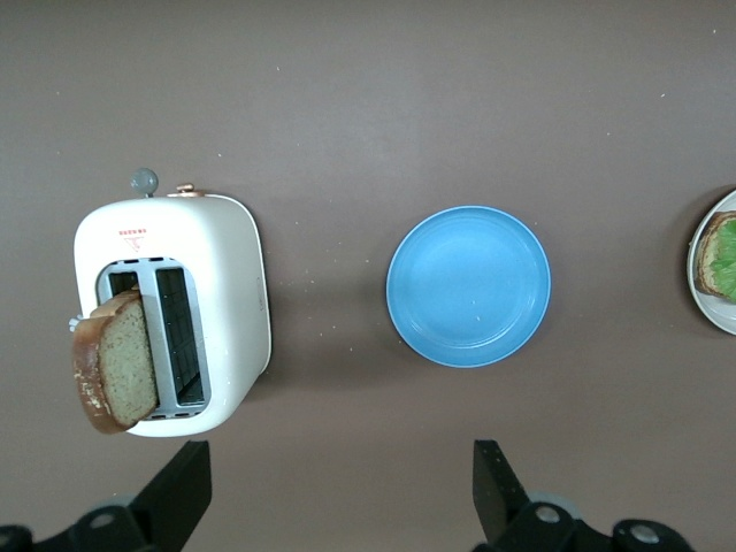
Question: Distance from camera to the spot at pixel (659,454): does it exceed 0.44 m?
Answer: Yep

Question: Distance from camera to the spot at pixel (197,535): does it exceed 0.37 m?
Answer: Yep

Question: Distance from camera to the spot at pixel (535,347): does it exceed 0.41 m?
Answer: Yep

